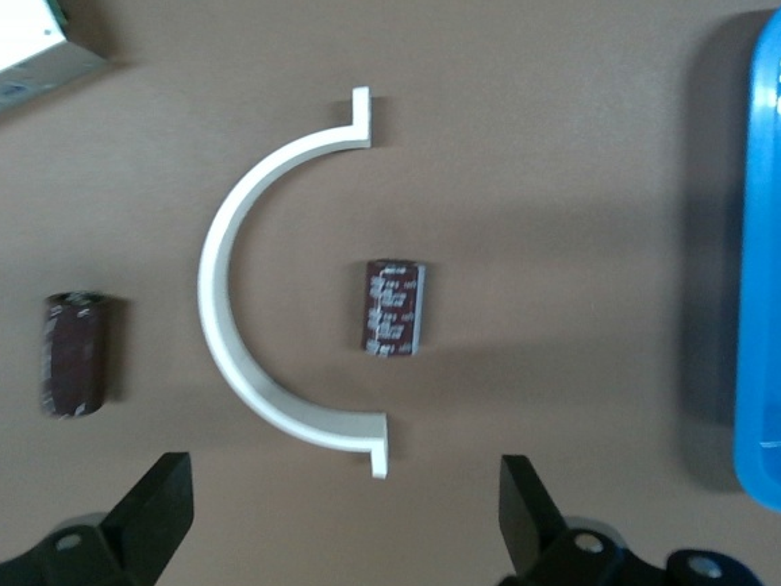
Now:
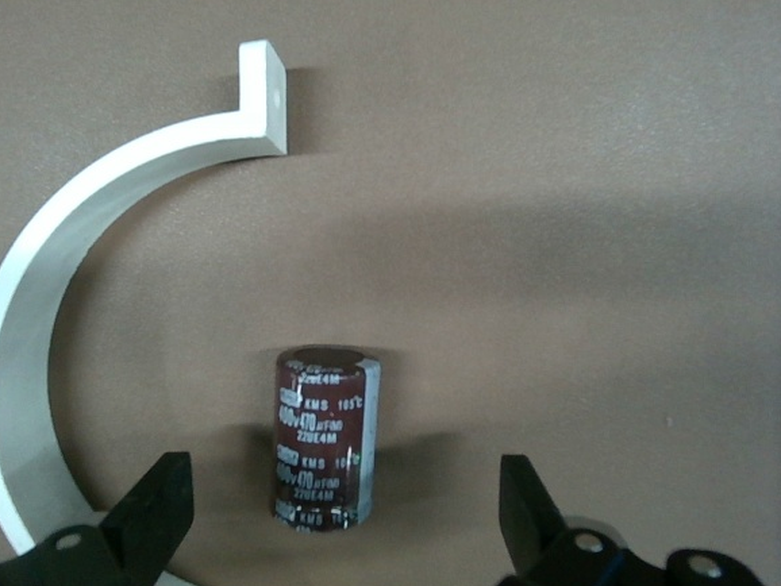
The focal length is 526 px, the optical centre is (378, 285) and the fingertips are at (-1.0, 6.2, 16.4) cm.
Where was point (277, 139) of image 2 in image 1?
[368, 140]
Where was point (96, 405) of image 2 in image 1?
[257, 293]
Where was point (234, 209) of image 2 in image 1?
[339, 179]
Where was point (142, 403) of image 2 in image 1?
[284, 291]
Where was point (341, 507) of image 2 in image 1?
[404, 344]
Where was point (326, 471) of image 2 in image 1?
[397, 321]
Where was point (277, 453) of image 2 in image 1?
[368, 314]
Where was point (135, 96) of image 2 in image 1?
[282, 112]
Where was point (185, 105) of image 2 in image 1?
[311, 118]
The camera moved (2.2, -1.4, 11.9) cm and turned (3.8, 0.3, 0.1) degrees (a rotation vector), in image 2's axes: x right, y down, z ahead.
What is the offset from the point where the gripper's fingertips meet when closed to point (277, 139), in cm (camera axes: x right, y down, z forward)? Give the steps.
Match in image 1: (368, 140)
Lens distortion: small
Corrected for the turn = (368, 140) rotated by (-3.8, -0.3, -0.1) degrees = (365, 177)
Disparity in x = 365 - 277 = 88 px
Pixels from centre = 365 - 378 = -13 px
Depth = (focal length × move right - pixels from centre × move ahead) / disparity = (526 × 2.2 - (-13) × 11.9) / 88 = (1157.2 - (-154.7)) / 88 = 1311.9 / 88 = 14.9 cm
Right of the camera = (x - centre x) × depth / focal length = (277 - 378) × 14.9 / 526 = -2.9 cm
Down from the camera = (y - centre y) × depth / focal length = (139 - 285) × 14.9 / 526 = -4.1 cm
Offset = (right, down, depth) - fingertips = (-2.9, -4.1, 14.9) - (-1.0, 6.2, 16.4) = (-1.9, -10.3, -1.5) cm
Between the fingers? no
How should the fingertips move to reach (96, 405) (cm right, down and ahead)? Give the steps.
Match in image 1: (257, 293)
Lens distortion: small
Corrected for the turn = (257, 293) rotated by (-3.8, -0.3, -0.1) degrees = (254, 328)
Disparity in x = 254 - 96 = 158 px
Pixels from centre = 254 - 378 = -124 px
Depth = (focal length × move right - pixels from centre × move ahead) / disparity = (526 × 2.2 - (-124) × 11.9) / 158 = (1157.2 - (-1475.6)) / 158 = 2632.8 / 158 = 16.7 cm
Right of the camera ≈ -9.1 cm
Down from the camera ≈ 3.9 cm
Offset = (right, down, depth) - fingertips = (-9.1, 3.9, 16.7) - (-1.0, 6.2, 16.4) = (-8.1, -2.3, 0.3) cm
Between the fingers? no
